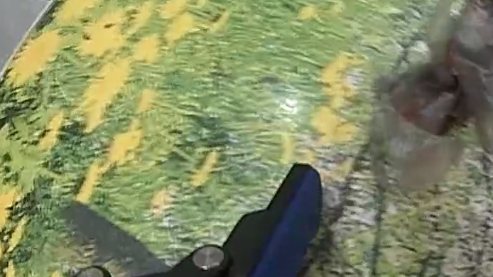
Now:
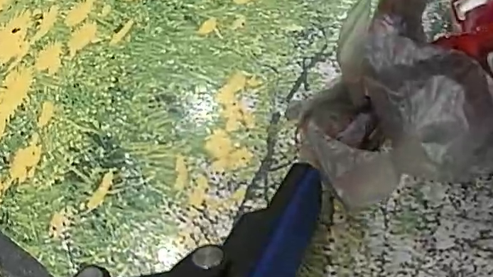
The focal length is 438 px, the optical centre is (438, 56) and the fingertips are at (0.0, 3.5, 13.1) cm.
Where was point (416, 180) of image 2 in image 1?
out of view
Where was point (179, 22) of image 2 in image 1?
[277, 9]
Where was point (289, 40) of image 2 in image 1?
[388, 22]
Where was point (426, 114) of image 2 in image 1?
out of view
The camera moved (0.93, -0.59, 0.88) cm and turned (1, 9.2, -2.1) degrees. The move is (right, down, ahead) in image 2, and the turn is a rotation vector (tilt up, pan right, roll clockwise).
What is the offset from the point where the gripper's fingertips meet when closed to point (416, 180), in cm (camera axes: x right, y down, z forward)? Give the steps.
Same point in image 1: out of view, so can't triangulate
Estimated depth ≈ 13.9 cm
Right of the camera ≈ -0.7 cm
Down from the camera ≈ 4.1 cm
From the fingertips = (right, down, depth) - fingertips = (-0.7, 4.1, 13.9) - (0.0, 3.5, 13.1) = (-0.7, 0.6, 0.8) cm
Between the fingers? maybe
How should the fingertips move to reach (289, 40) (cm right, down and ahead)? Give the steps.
Same point in image 1: (388, 22)
Lens distortion: too large to triangulate
Estimated depth ≈ 16.2 cm
Right of the camera ≈ -5.8 cm
Down from the camera ≈ -0.6 cm
From the fingertips = (right, down, depth) - fingertips = (-5.8, -0.6, 16.2) - (0.0, 3.5, 13.1) = (-5.8, -4.1, 3.1) cm
Between the fingers? no
